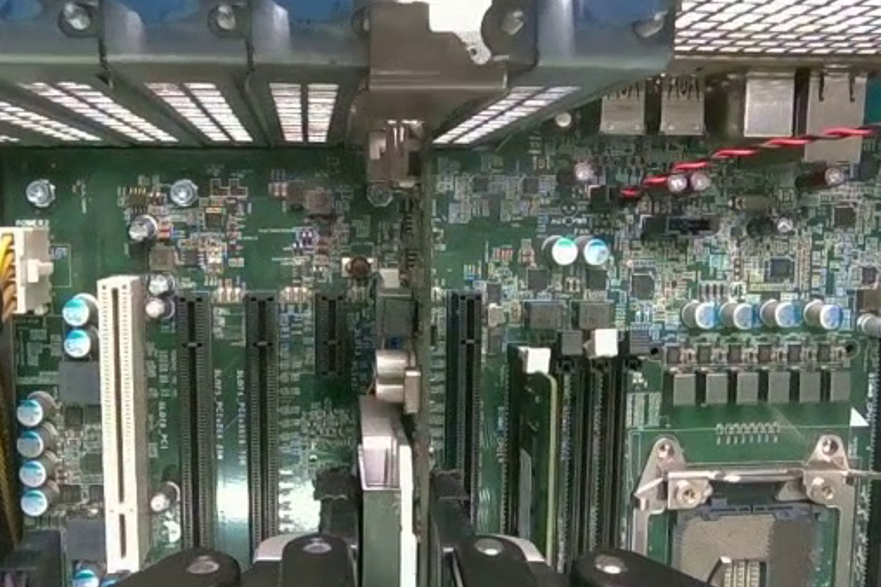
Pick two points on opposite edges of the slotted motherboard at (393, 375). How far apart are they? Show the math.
Actual size ≈ 27.3 cm
Edges: (17, 367), (877, 386)
Size in the image = √((877 − 17)² + (386 − 367)²) = 860 px
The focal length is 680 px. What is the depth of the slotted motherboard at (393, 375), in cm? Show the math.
Depth = focal length × actual size / size in the image = 680 × 27.3 / 860 = 21.6 cm
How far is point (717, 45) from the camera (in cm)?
16.2
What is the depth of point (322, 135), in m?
0.177
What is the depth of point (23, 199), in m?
0.199
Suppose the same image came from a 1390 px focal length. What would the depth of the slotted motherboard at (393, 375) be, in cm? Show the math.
Depth = focal length × actual size / size in the image = 1390 × 27.3 / 860 = 44.1 cm
